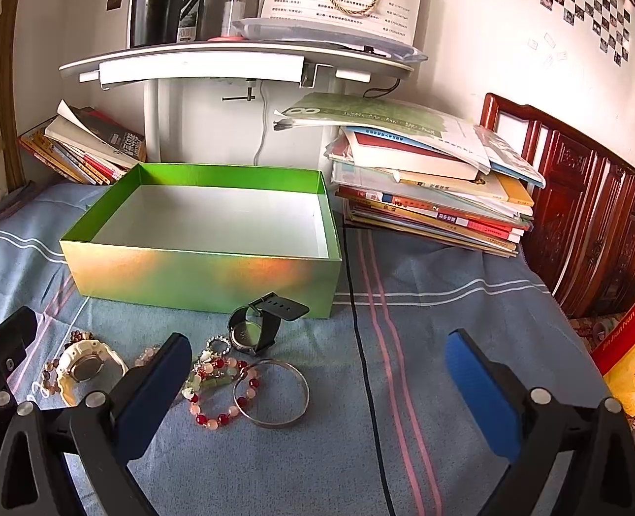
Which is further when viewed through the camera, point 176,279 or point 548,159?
point 548,159

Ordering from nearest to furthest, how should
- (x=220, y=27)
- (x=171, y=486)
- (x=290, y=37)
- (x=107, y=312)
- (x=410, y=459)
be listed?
1. (x=171, y=486)
2. (x=410, y=459)
3. (x=107, y=312)
4. (x=290, y=37)
5. (x=220, y=27)

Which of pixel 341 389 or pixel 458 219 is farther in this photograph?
pixel 458 219

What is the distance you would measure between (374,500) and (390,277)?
25.1cm

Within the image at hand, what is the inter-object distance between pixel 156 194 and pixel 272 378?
0.327 metres

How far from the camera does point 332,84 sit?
17.80 inches

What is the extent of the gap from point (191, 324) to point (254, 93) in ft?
1.484

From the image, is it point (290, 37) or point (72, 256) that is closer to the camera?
point (72, 256)

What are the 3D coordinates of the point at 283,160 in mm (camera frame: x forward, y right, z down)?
(607, -71, -203)

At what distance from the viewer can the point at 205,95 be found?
51.5cm

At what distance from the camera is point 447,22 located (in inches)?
16.71

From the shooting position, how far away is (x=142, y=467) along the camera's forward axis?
14.7cm

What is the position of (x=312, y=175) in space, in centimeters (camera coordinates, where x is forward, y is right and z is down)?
(41.2, -0.7, -11.5)

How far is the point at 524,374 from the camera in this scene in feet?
0.811

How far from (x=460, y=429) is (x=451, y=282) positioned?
0.193 meters

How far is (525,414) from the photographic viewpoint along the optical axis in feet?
0.195

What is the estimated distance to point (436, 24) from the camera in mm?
430

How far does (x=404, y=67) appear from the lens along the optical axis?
273mm

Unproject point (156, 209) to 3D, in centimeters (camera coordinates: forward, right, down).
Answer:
(40.7, -24.3, -7.1)

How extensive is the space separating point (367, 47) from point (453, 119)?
213 mm

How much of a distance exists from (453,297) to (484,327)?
0.175ft

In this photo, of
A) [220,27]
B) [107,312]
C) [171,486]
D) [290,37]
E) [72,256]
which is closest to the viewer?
[171,486]

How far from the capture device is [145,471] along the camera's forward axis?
0.146 metres
